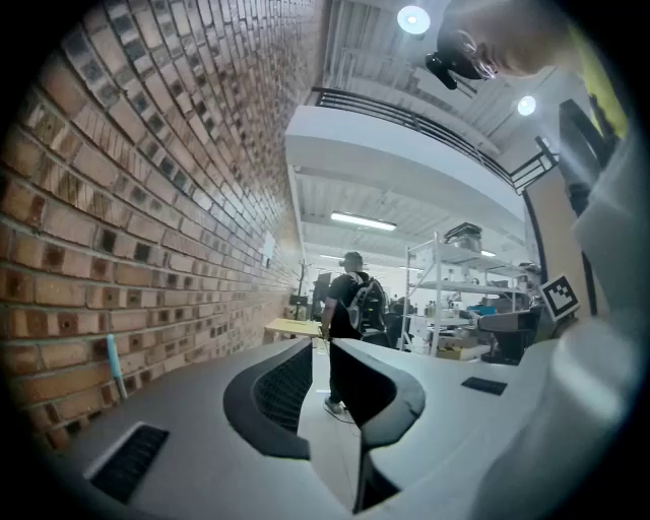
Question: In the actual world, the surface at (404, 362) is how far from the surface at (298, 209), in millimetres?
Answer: Best guess: 2717 millimetres.

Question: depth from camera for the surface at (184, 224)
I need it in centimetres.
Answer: 39.9 centimetres.

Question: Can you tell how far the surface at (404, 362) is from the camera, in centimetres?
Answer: 6.6 centimetres or so.

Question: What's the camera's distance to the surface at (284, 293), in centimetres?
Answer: 245.6 centimetres.

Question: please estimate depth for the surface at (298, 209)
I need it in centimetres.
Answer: It's roughly 257.4 centimetres from the lens.

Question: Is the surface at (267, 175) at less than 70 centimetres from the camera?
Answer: No.

